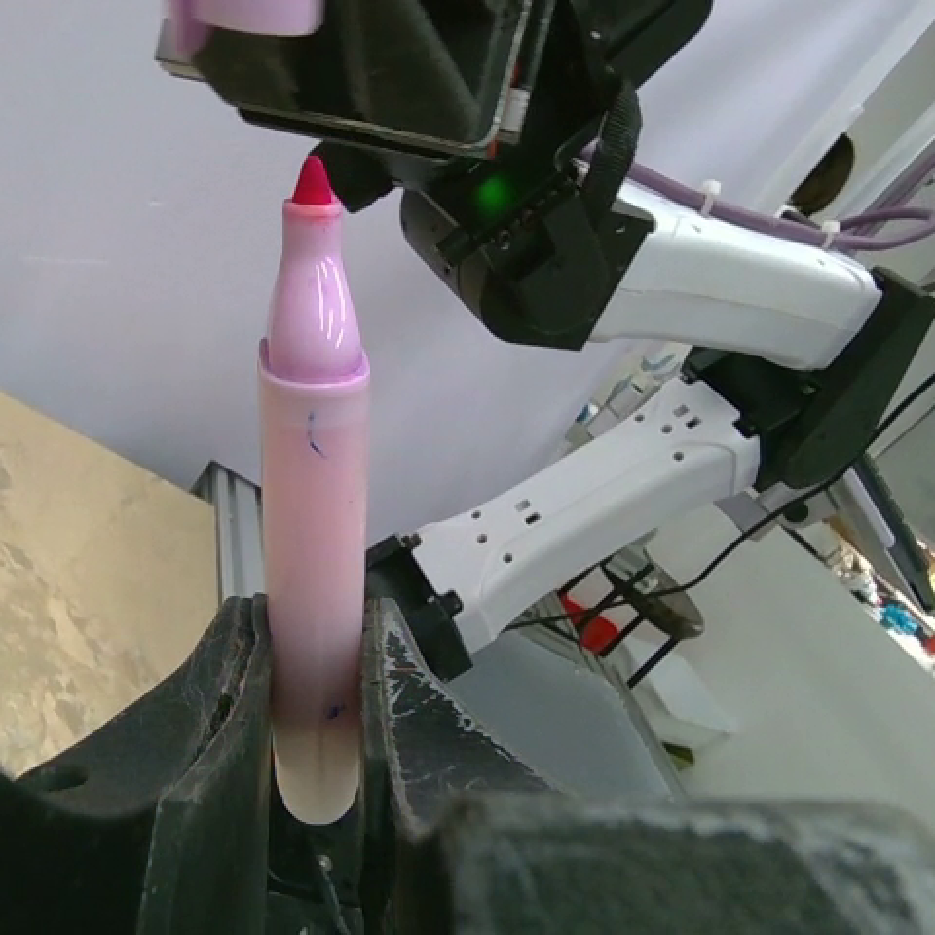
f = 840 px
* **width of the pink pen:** 1.4 centimetres.
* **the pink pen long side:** 9.9 centimetres.
